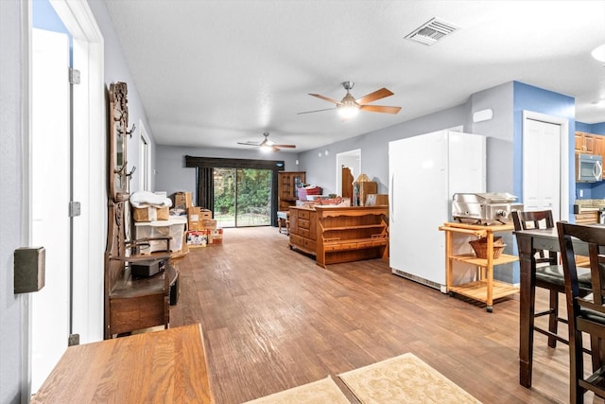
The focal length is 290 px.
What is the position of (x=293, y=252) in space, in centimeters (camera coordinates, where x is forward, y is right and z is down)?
(563, -17, 97)

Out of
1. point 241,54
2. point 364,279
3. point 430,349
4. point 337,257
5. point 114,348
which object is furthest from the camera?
point 337,257

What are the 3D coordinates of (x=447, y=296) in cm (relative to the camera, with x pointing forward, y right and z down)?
(330, 165, 107)

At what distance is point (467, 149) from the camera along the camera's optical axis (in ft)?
11.7

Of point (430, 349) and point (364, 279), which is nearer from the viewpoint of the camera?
point (430, 349)

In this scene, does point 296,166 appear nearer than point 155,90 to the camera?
No

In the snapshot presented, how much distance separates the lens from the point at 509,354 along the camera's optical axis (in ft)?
6.92

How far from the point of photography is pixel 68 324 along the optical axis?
1738mm

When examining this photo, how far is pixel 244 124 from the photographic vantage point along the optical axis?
5855mm

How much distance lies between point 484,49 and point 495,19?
0.54 m

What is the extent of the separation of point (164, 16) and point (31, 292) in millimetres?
2263

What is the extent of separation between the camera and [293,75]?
339 cm

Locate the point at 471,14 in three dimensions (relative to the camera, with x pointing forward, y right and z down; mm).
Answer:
(2211, 1283, -1423)

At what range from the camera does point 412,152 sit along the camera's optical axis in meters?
3.75

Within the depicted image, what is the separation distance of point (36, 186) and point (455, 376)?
277 centimetres

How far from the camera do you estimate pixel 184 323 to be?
103 inches

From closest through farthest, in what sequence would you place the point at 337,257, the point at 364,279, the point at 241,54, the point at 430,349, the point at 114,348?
the point at 114,348, the point at 430,349, the point at 241,54, the point at 364,279, the point at 337,257

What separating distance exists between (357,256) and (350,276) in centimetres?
100

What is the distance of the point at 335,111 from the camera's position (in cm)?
482

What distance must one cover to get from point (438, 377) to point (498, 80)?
3.45m

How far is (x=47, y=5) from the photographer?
1734 mm

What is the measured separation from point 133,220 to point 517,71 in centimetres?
457

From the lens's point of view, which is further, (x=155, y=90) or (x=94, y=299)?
(x=155, y=90)
